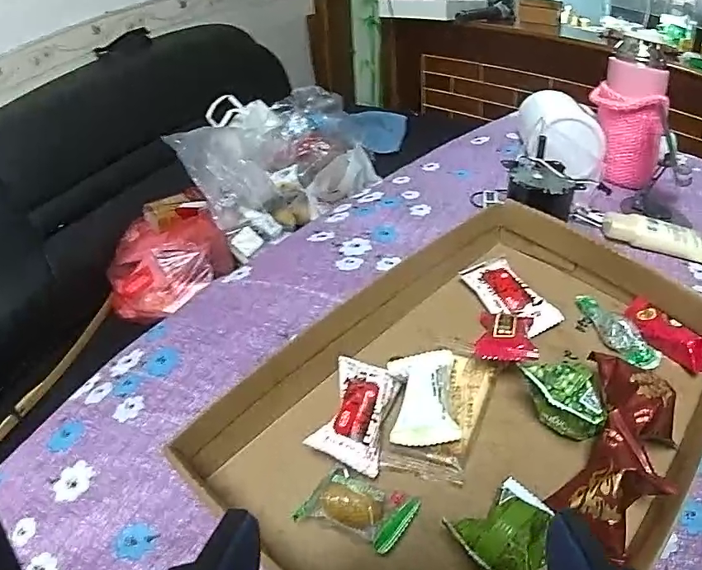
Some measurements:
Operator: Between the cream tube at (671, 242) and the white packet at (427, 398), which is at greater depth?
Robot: The cream tube
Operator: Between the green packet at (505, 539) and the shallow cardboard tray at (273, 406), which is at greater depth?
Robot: The shallow cardboard tray
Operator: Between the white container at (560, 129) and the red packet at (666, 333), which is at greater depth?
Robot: The white container
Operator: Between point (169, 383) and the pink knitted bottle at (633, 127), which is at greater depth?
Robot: The pink knitted bottle at (633, 127)
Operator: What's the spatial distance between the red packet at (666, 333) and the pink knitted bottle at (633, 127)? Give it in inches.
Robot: Around 11.1 inches
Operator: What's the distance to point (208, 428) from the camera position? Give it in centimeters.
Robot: Around 24.0 centimeters
